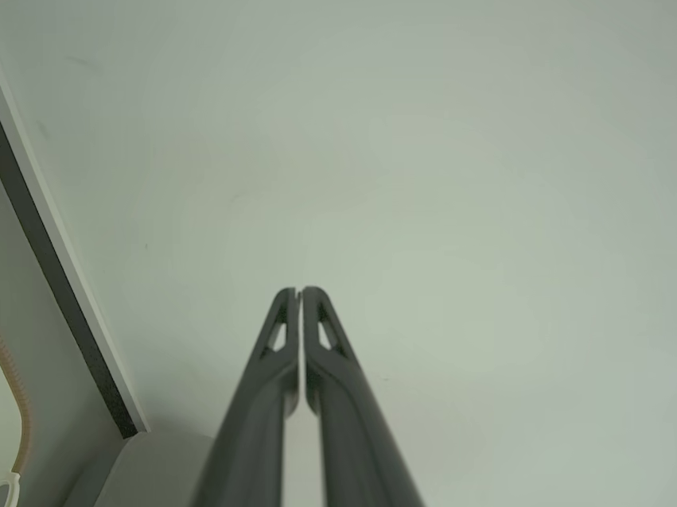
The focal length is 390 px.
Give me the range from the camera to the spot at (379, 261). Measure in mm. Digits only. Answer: 674
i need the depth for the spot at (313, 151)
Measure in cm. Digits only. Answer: 58.2
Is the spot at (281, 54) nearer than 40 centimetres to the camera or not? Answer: nope
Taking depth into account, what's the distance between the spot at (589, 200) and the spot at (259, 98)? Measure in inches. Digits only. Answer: 20.3
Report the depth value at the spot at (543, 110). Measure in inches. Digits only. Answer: 22.7
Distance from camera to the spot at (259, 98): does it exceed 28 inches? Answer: nope
